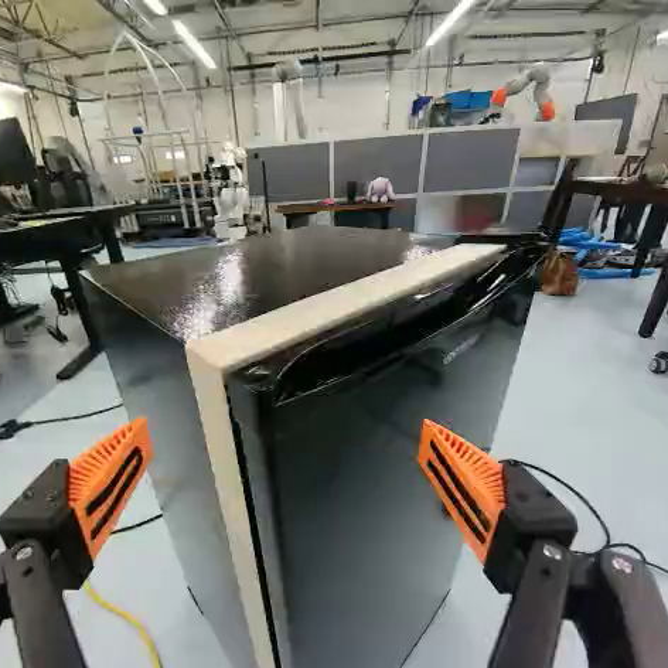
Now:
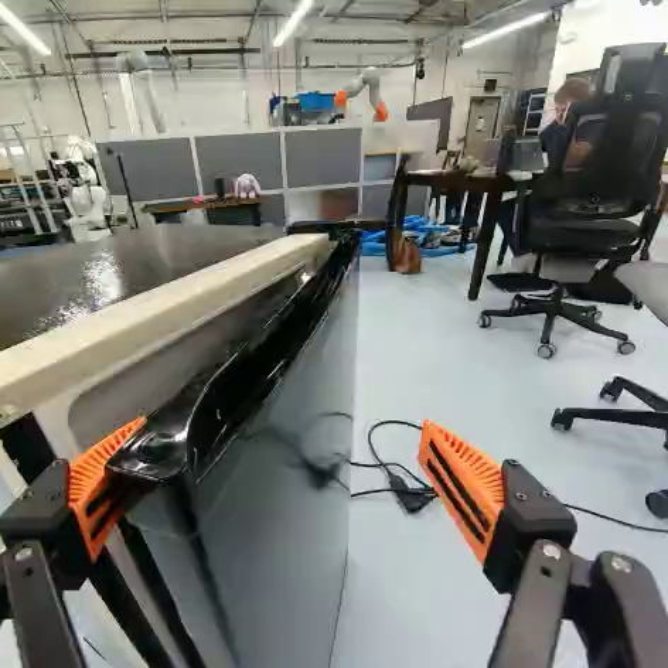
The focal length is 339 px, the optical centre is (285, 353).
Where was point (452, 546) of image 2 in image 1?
hidden
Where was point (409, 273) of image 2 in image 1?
[559, 295]
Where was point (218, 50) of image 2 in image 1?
[368, 54]
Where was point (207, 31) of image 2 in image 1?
[359, 36]
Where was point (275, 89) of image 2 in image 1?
[420, 90]
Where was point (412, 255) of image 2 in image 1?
[566, 274]
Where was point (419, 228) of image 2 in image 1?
[579, 244]
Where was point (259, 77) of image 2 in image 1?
[405, 77]
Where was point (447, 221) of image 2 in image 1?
[618, 238]
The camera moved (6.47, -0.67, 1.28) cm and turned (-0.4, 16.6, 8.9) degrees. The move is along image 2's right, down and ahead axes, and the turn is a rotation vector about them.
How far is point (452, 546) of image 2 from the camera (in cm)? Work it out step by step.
In image 1: hidden, so can't triangulate
Estimated depth ≈ 86.1 cm
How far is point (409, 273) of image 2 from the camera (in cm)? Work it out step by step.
In image 1: (559, 295)
Lens distortion: small
Without the rotation = (559, 295) rotated by (0.4, -16.6, -8.9) degrees = (415, 273)
Shift in x = 415 − 409 = 6 px, too small to triangulate
Estimated depth ≈ 295.7 cm
